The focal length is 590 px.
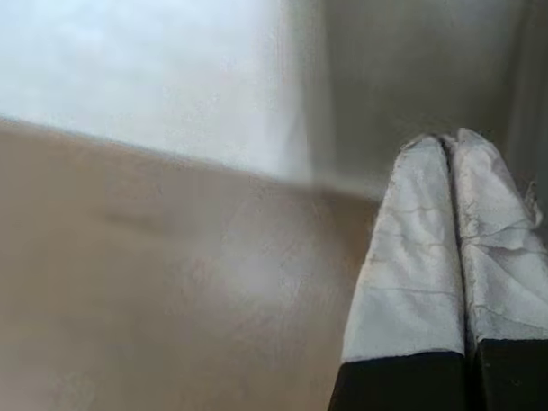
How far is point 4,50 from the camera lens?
43.53 inches

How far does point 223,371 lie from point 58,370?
0.687ft

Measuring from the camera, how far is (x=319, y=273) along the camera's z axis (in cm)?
85.4

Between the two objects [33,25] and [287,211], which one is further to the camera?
[33,25]

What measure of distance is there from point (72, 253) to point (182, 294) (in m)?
0.173

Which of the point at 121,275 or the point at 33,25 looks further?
the point at 33,25

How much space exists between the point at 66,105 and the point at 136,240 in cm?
28.7

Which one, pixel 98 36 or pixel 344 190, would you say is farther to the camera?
pixel 98 36

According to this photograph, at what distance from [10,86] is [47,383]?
1.671ft

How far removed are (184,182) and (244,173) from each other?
92 millimetres

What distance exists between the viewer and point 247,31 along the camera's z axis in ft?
3.608

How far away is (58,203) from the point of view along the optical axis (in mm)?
948

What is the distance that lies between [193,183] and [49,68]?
0.348 m

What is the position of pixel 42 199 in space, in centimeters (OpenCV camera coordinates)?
(-33.3, -1.1, 95.4)

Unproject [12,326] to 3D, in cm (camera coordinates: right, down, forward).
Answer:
(-33.7, 15.9, 86.4)

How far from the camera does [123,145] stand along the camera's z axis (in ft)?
3.244

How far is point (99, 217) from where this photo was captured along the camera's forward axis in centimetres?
93.0

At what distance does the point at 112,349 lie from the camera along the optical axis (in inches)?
32.84

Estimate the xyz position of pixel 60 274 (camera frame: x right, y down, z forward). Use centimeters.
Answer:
(-28.7, 9.5, 89.2)

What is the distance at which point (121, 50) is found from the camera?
1.089 meters

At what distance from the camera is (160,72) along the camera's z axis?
1060 mm
